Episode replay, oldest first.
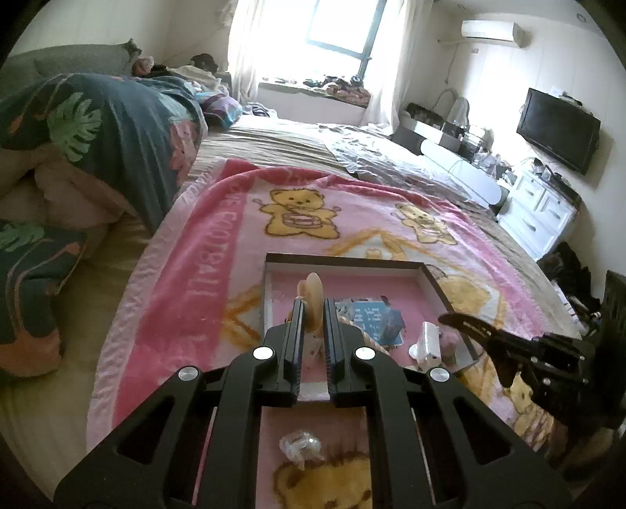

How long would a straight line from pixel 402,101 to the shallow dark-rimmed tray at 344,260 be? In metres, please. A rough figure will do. Approx. 2.93 metres
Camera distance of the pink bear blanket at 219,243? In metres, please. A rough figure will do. Approx. 0.41 metres
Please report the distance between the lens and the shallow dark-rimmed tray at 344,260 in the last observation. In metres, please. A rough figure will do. Approx. 0.40 metres
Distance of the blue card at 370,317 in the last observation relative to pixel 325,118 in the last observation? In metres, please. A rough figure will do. Approx. 2.77 metres
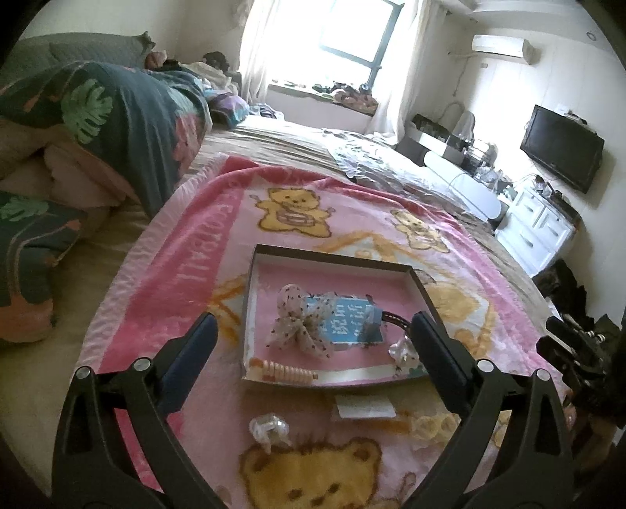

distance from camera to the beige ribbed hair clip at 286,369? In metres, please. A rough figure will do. Approx. 0.25 metres
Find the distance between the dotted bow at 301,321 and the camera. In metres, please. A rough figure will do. Approx. 0.30 metres
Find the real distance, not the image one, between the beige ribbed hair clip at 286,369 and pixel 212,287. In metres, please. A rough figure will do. Approx. 0.17 metres
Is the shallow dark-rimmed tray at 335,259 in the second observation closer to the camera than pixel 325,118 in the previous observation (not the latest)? Yep
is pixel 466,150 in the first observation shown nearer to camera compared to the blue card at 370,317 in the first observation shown Nope
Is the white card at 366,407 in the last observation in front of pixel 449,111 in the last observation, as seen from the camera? Yep
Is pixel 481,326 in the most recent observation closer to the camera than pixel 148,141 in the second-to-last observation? Nope
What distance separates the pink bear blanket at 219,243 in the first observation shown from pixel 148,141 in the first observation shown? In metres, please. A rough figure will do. Approx. 0.22 metres
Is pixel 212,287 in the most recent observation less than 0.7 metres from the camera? Yep
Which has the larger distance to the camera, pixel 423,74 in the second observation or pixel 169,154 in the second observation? Pixel 423,74 in the second observation
